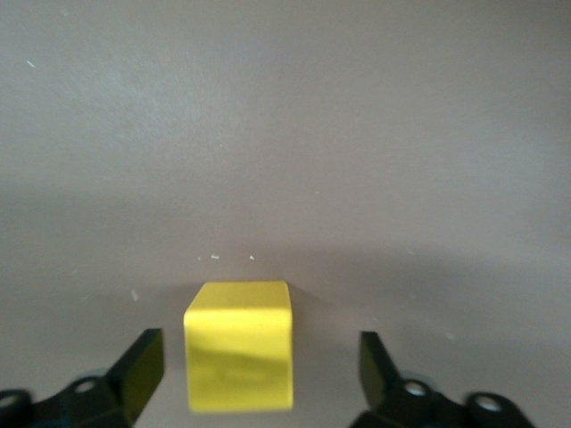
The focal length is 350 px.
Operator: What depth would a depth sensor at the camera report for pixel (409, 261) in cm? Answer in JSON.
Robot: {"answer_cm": 20.6}
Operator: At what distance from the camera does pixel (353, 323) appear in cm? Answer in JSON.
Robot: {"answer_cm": 21.0}
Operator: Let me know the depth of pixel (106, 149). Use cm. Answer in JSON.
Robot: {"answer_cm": 19.8}
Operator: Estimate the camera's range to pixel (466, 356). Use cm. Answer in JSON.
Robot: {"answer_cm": 21.3}
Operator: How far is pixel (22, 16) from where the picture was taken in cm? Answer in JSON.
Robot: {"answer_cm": 19.1}
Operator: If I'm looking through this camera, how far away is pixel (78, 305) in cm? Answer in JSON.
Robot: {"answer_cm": 20.7}
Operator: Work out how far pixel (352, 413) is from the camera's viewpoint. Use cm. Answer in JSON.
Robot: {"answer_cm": 21.6}
